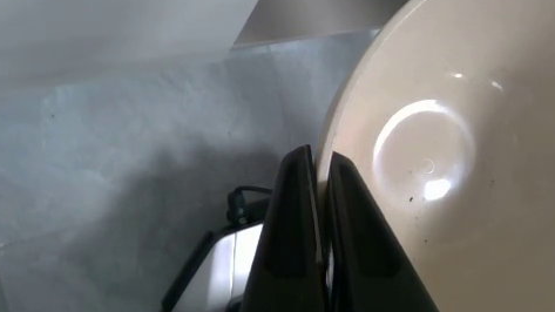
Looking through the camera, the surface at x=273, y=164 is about 78.9 cm away.
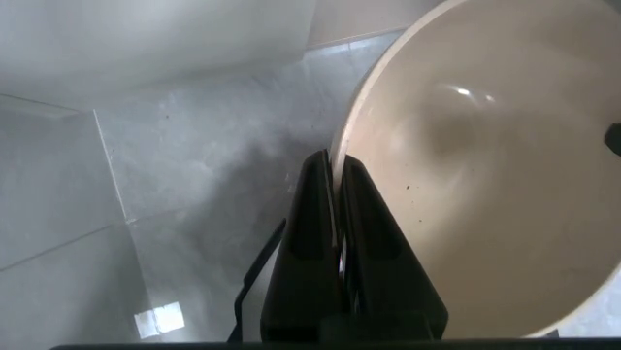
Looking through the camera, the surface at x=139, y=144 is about 64.5 cm away.
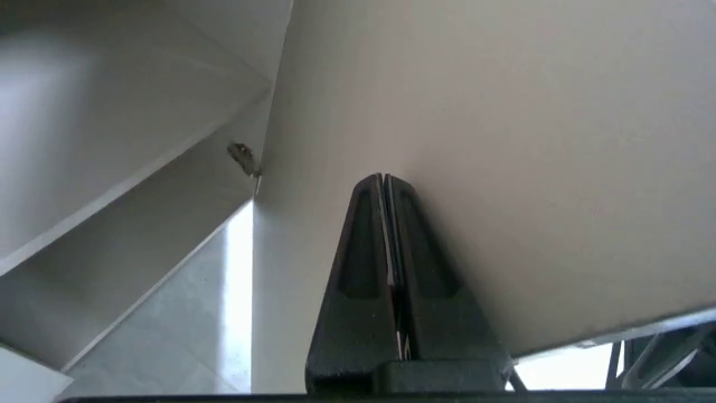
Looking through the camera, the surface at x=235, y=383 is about 69.2 cm away.
